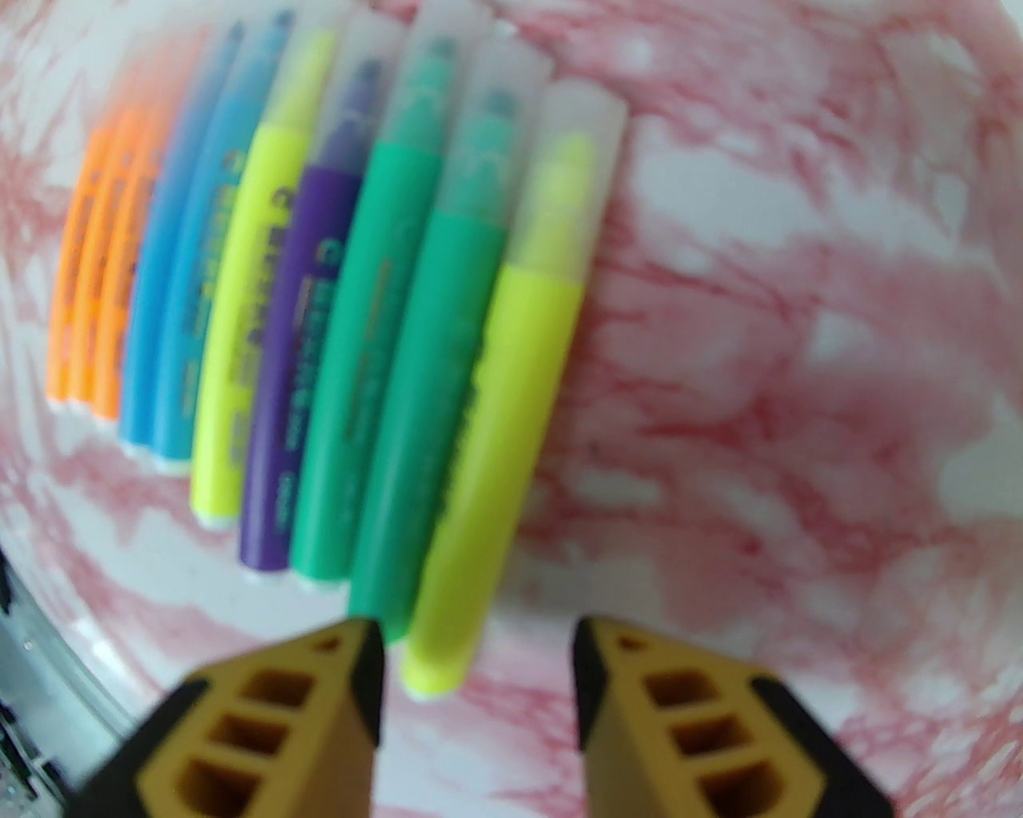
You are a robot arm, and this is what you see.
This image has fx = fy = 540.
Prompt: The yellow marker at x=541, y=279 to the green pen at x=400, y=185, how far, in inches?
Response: 1.3in or so.

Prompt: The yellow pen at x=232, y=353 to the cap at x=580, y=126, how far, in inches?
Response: 3.4in or so.

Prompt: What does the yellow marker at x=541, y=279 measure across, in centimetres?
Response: 1.5cm, roughly.

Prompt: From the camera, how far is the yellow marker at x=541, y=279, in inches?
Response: Looks like 3.5in.

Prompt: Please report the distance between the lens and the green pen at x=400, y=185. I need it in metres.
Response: The green pen at x=400, y=185 sits about 0.093m away.

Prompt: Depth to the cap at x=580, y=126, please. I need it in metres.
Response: It's roughly 0.091m from the lens.

